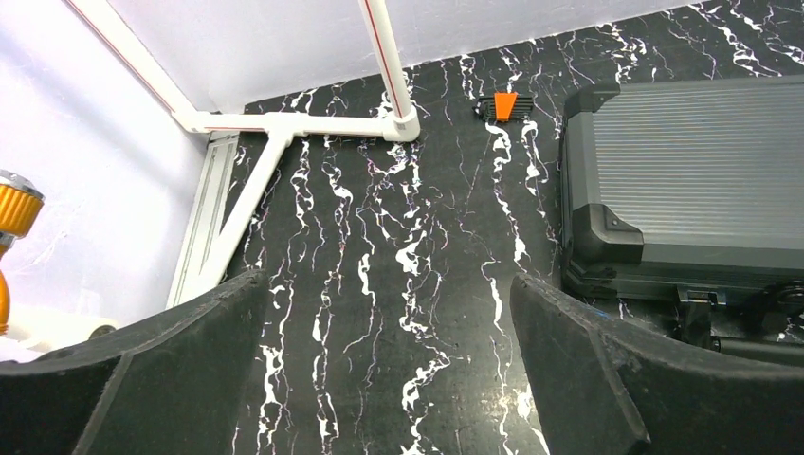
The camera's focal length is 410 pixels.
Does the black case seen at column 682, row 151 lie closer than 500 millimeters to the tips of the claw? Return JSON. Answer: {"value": true}
